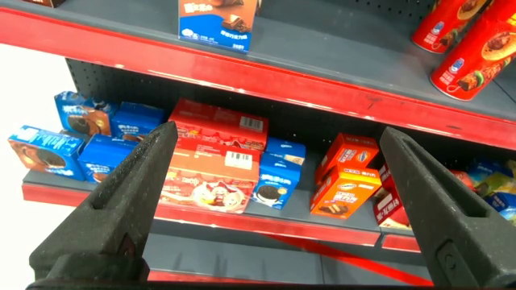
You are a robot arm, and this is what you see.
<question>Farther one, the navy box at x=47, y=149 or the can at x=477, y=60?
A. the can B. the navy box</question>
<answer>B.</answer>
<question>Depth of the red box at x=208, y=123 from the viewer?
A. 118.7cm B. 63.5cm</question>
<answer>B.</answer>
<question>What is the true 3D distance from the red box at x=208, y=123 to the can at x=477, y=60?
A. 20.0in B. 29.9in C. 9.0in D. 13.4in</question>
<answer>A.</answer>
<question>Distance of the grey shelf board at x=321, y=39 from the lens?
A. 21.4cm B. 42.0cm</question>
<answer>B.</answer>
